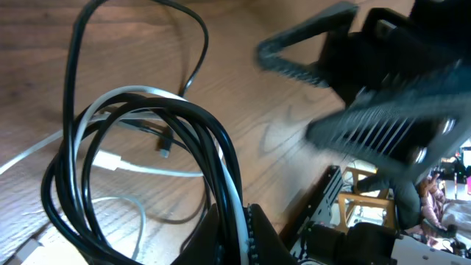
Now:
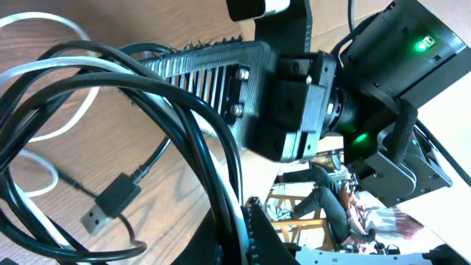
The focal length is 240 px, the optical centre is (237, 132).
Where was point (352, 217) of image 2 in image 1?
[427, 206]
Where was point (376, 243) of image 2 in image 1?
[455, 241]
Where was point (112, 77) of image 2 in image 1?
moved
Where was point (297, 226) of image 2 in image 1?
[355, 201]
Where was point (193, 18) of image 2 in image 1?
out of view
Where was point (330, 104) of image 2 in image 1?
out of view
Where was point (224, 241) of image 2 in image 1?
on the gripper
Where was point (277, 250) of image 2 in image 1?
on the gripper
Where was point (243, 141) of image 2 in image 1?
moved
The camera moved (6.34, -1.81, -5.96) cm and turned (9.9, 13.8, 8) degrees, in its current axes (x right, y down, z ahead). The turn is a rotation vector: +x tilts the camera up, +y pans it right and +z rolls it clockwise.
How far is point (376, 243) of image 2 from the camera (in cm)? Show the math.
In image 1: (455, 241)
Lens distortion: small
Corrected for the turn = (455, 241) rotated by (-9.9, -13.8, -8) degrees = (392, 245)
Parallax in x = 392 - 376 = 16 px
Pixels from centre = 392 - 237 = 155 px
Depth = (focal length * move right - pixels from centre * move ahead) / parallax = (240 * 6.34 - 155 * (-5.96)) / 16 = (1521.6 - (-923.8)) / 16 = 2445.4 / 16 = 152.8 cm
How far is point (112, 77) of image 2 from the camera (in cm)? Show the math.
In image 1: it moved, so can't triangulate
Depth ~ 7.3 cm
